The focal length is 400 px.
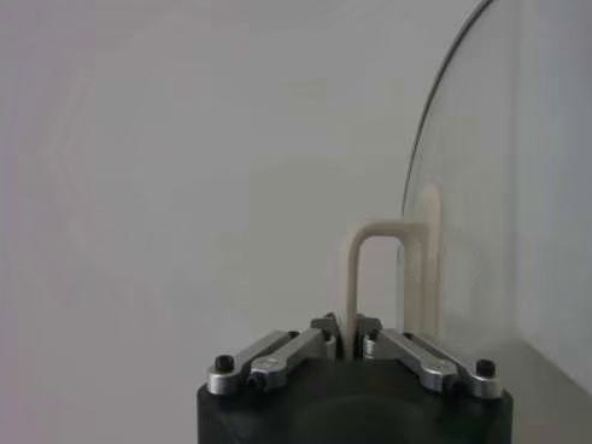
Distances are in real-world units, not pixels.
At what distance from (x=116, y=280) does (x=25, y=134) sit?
248 millimetres

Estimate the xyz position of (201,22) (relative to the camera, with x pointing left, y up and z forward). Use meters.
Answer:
(0.129, 0.277, 0.563)

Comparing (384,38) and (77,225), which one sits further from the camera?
(77,225)

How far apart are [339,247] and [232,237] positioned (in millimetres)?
157

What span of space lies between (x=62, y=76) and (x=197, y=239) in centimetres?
30.0

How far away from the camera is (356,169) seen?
556 millimetres

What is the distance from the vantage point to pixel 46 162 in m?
0.610

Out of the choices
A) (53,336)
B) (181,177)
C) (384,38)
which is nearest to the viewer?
(384,38)

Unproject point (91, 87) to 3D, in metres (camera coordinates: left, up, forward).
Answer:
(0.292, 0.192, 0.591)

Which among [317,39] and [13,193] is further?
[13,193]

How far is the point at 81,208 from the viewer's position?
0.611 metres

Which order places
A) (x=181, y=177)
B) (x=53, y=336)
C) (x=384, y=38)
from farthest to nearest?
(x=53, y=336) → (x=181, y=177) → (x=384, y=38)

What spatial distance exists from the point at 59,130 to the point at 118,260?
205 mm

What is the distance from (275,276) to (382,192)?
198 millimetres

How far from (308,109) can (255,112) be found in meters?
0.075

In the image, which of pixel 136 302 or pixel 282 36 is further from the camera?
pixel 136 302

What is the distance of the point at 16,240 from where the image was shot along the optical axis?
627 mm

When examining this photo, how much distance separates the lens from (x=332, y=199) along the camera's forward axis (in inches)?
22.22

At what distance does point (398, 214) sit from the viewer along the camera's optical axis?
1.812ft

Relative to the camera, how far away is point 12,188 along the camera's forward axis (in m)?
0.618

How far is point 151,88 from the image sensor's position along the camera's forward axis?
581 mm

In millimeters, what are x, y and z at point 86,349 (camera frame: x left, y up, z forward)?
(321, -196, 635)

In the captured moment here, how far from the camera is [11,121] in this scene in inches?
23.92
